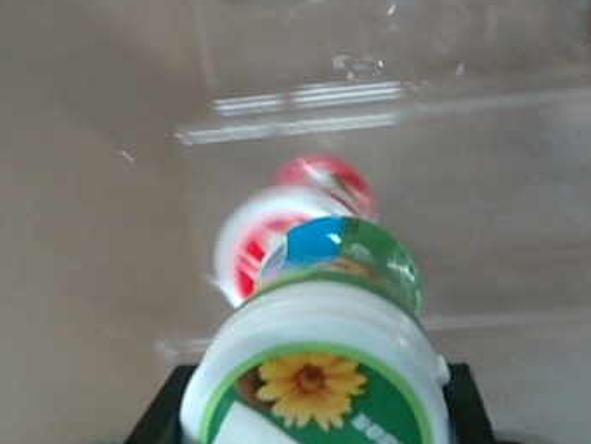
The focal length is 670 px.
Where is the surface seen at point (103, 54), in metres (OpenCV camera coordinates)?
(-0.116, -0.103, 0.413)

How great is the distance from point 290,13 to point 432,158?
0.396 feet

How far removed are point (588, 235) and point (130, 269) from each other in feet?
0.950

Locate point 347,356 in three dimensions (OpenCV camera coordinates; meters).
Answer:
(0.010, 0.025, 0.128)

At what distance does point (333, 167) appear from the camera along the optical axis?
12.01 inches

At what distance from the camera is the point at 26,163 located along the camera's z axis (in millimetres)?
443

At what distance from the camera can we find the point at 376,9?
37.7 cm

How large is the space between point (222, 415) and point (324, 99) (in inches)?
11.33

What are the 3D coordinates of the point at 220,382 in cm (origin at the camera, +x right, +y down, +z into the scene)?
(-1.4, 3.0, 13.2)

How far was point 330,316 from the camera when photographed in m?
0.131

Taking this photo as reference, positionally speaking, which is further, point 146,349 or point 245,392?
point 146,349

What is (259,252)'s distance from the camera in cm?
25.0

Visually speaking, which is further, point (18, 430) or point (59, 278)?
point (18, 430)

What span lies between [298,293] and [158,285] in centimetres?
32.7

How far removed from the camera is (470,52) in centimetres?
37.5

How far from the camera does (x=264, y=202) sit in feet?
0.818

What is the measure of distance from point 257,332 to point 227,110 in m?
0.292

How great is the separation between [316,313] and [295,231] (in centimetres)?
6.8

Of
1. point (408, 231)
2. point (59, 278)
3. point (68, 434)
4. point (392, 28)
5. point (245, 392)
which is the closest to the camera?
point (245, 392)

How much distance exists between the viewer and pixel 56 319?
47.4cm

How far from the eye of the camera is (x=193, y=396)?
13.3 centimetres

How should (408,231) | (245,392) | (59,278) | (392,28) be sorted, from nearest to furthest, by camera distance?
1. (245,392)
2. (392,28)
3. (408,231)
4. (59,278)

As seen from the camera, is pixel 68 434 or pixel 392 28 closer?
pixel 392 28
